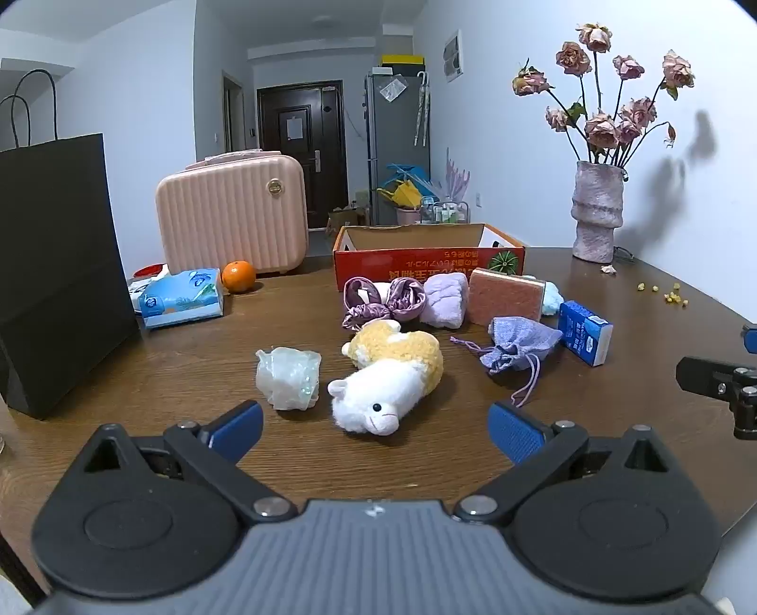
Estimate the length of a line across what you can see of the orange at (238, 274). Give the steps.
True span ≈ 6.0 cm
Edge pixels: (238, 260), (238, 293)
Span in the image = 293 − 260 = 33 px
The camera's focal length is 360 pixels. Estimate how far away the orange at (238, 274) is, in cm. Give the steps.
Distance from the camera = focal length × true span / span in the image = 360 × 6.0 / 33 = 65.5 cm
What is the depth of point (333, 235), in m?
4.410
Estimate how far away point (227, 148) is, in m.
3.344
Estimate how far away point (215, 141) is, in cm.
281.0
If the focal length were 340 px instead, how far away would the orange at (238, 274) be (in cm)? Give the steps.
Distance from the camera = focal length × true span / span in the image = 340 × 6.0 / 33 = 61.8 cm
